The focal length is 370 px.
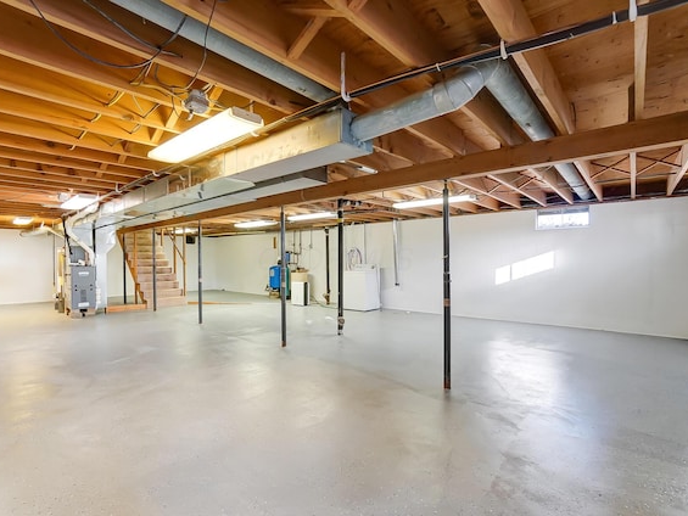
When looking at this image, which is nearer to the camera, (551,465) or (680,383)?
(551,465)

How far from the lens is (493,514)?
1.83 metres

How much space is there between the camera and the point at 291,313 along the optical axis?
832 cm

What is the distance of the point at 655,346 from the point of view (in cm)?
522

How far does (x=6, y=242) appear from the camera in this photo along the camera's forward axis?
33.3 feet

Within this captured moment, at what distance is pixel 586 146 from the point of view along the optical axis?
2.73 m

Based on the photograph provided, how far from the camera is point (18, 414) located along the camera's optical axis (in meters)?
2.91

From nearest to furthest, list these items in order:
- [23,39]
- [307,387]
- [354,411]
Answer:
[23,39]
[354,411]
[307,387]

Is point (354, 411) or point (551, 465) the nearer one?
point (551, 465)

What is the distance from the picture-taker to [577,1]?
5.54 feet

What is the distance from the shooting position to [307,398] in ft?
10.7

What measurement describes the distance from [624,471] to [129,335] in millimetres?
6404

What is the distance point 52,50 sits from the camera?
1.91 m

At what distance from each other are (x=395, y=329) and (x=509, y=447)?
3.96m

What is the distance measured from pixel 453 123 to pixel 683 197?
4804mm

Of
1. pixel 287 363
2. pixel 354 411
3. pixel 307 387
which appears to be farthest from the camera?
pixel 287 363

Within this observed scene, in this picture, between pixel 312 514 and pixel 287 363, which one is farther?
pixel 287 363

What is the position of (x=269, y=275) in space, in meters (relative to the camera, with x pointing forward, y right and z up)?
(11.85, -2.43, -0.58)

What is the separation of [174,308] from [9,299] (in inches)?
211

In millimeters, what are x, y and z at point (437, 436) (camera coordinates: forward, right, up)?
(2618, 665, -1270)

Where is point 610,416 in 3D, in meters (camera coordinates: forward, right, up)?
(2.97, 2.13, -1.27)

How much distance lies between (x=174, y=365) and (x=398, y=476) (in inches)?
124

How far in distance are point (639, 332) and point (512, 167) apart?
15.8 ft
